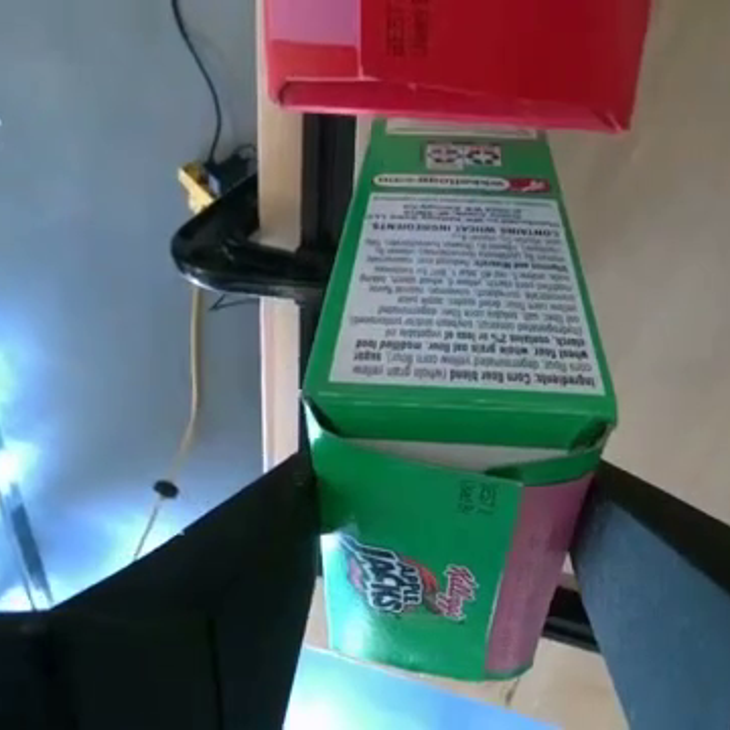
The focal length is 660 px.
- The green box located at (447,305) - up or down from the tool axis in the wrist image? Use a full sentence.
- Per the wrist feed, pointing the jaws at the green box located at (447,305) needs a move up.
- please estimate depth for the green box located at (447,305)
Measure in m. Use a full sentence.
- By my estimate, the green box located at (447,305) is 0.098 m from the camera.
